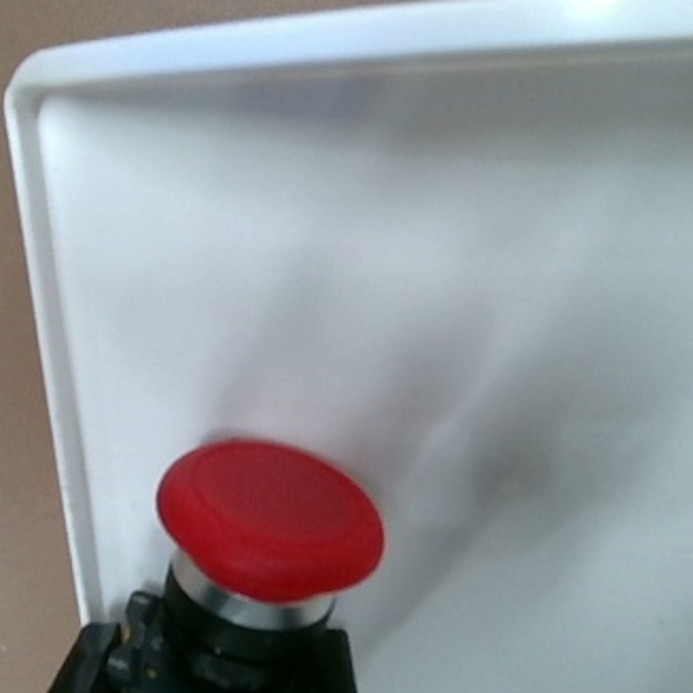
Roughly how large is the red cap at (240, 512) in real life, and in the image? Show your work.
Physical span ≈ 4.0 cm
Edges: (159, 485), (380, 559)
Span in pixels = √((380 − 159)² + (559 − 485)²) = 233 px
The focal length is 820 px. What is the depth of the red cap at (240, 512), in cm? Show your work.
Depth = focal length × physical span / span in pixels = 820 × 4.0 / 233 = 14.1 cm
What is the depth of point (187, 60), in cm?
11.9
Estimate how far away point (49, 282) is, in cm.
14.5
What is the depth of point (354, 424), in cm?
16.0
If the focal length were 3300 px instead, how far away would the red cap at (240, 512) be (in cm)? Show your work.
Depth = focal length × physical span / span in pixels = 3300 × 4.0 / 233 = 56.7 cm
